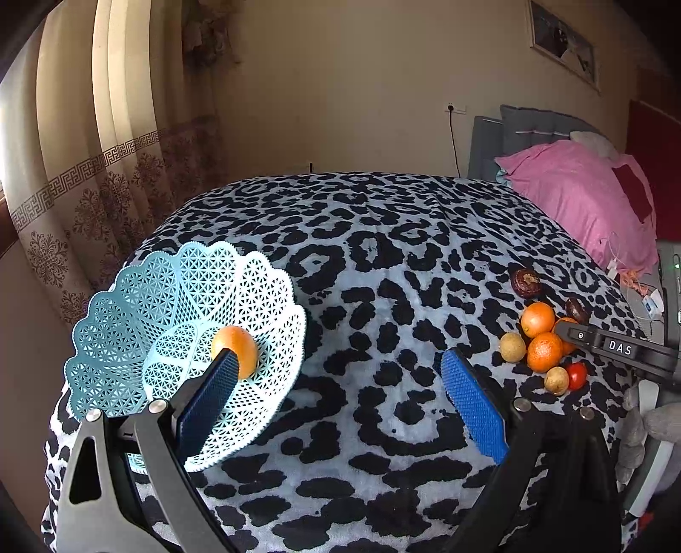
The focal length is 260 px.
- Calculate the distance from the surface at (278, 246) to the blue lattice basket at (128, 306). Tell me briefly.
- approx 199 mm
- Straight-line distance, the leopard blanket at (404, 255) to the surface at (236, 331)? Answer in a sentence.
- It's about 217 mm.
- If you measured from the camera, would the blue lattice basket at (128, 306) or the leopard blanket at (404, 255) be closer? Tell me briefly.
- The blue lattice basket.
